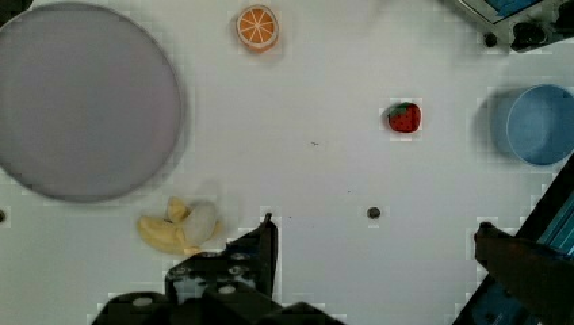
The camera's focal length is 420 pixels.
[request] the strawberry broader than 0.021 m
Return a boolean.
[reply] True
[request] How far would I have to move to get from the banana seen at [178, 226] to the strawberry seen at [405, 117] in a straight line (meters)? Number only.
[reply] 0.303
